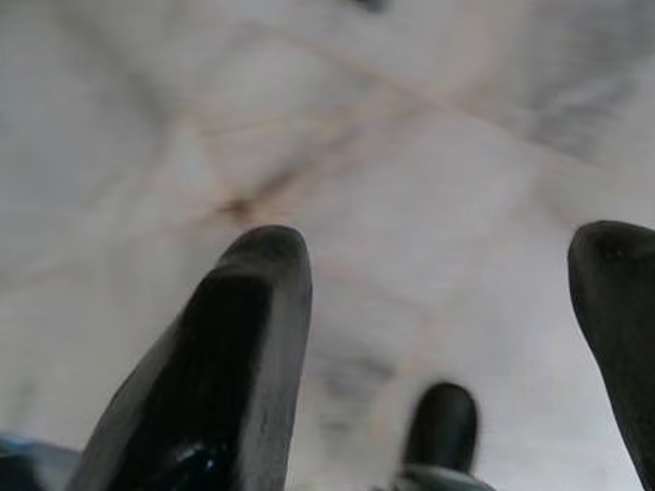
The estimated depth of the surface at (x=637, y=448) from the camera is 7.9 cm.
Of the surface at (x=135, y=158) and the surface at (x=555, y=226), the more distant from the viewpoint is the surface at (x=135, y=158).
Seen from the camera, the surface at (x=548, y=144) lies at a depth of 71.0 cm.
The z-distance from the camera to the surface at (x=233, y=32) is 80.1 cm.
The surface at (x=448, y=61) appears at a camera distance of 74.9 cm.
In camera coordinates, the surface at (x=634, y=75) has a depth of 72.6 cm.
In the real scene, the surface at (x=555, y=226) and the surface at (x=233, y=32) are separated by 48.4 cm, point to point.
